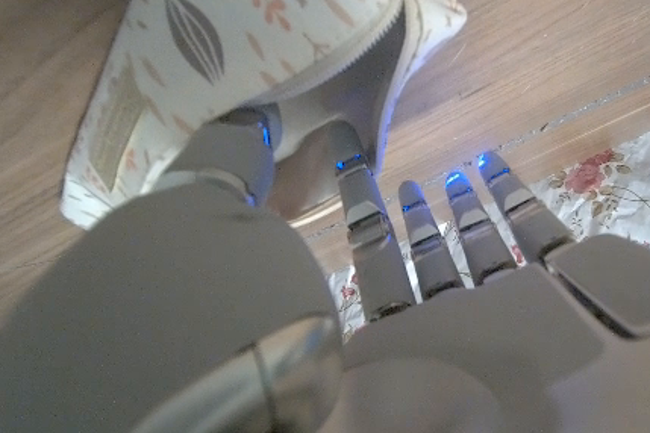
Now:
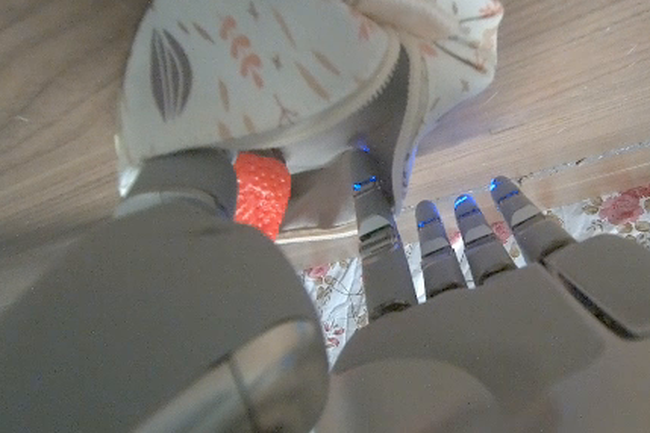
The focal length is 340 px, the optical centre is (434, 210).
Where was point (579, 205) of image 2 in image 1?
[545, 181]
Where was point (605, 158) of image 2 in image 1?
[566, 121]
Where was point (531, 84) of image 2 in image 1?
[496, 32]
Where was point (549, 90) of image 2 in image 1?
[513, 39]
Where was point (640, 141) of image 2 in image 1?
[595, 98]
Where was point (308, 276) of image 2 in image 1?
hidden
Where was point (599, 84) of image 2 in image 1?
[557, 29]
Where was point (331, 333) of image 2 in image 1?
hidden
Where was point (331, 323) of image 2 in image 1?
hidden
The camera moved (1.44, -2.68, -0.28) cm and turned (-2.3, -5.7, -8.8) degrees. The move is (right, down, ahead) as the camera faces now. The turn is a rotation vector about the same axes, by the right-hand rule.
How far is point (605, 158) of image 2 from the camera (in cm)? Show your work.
Match in image 1: (566, 121)
Lens distortion: small, but non-square pixels can throw off triangulation
Estimated depth: about 33.6 cm
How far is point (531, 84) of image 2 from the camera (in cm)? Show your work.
Match in image 1: (496, 32)
Lens distortion: small, but non-square pixels can throw off triangulation
Estimated depth: about 17.5 cm
